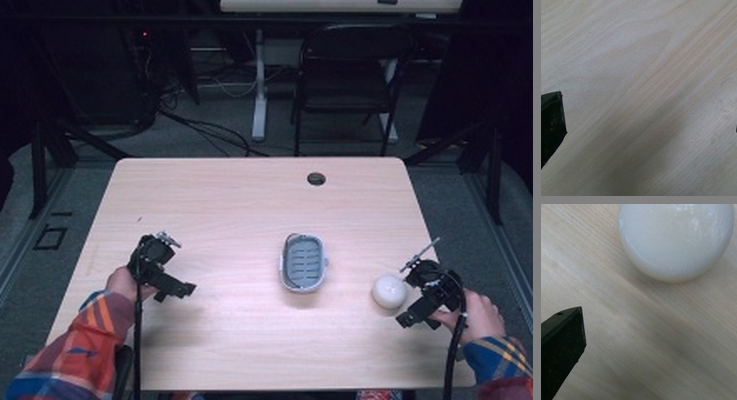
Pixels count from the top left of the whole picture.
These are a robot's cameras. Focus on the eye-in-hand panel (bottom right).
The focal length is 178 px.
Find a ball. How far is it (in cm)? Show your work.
Location: (676, 238)
Edges: (622, 243), (728, 243)
Size in pixels = 728 - 622 = 106 px
Physical size ≈ 6.0 cm
Distance = focal length · physical size / size in pixels = 178 · 6.0 / 106 = 10.1 cm
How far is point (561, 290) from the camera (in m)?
0.139
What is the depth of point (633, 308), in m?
0.141
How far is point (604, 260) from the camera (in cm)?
13.5
